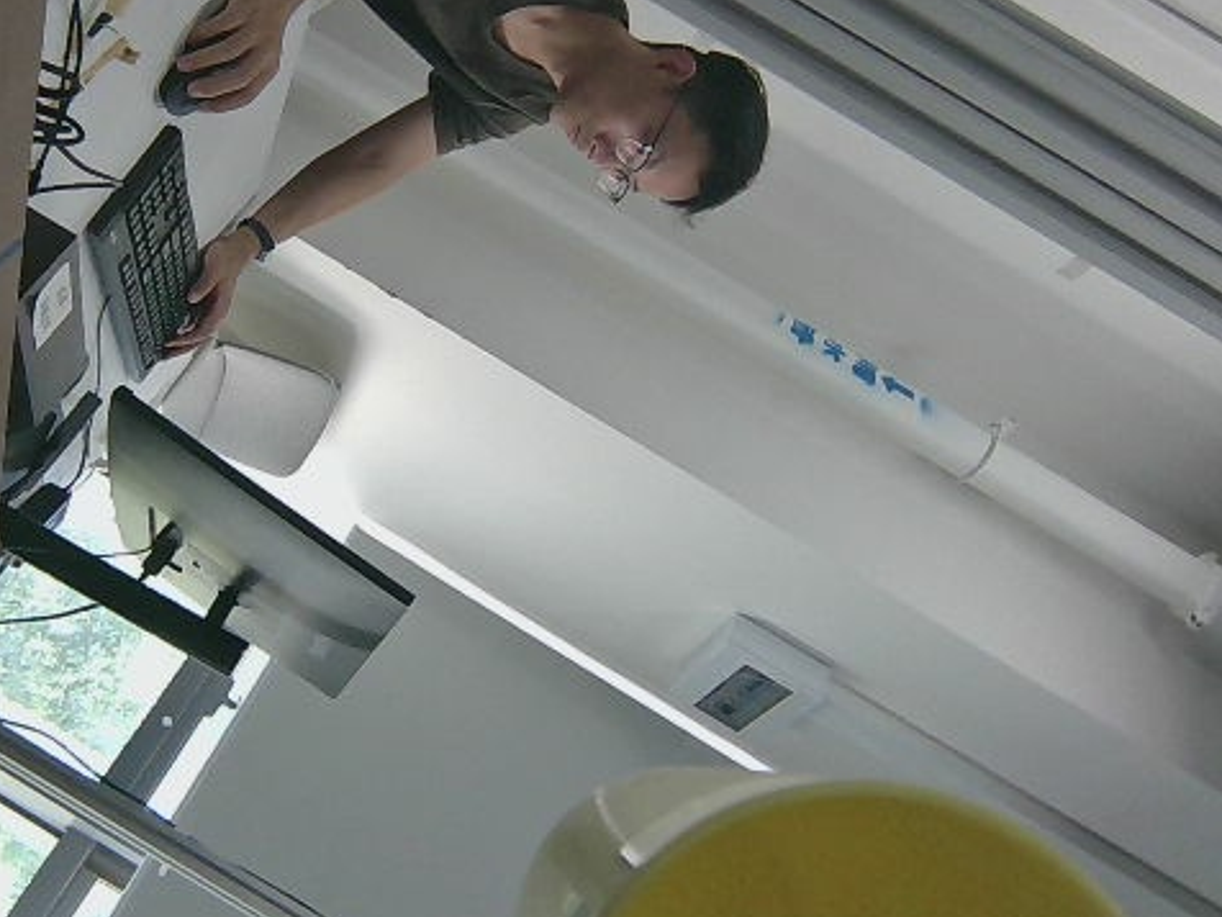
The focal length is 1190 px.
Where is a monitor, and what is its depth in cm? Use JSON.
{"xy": [309, 604], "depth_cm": 115.3}
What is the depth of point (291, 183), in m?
1.632
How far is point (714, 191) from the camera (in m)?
1.514
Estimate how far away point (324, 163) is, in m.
1.646
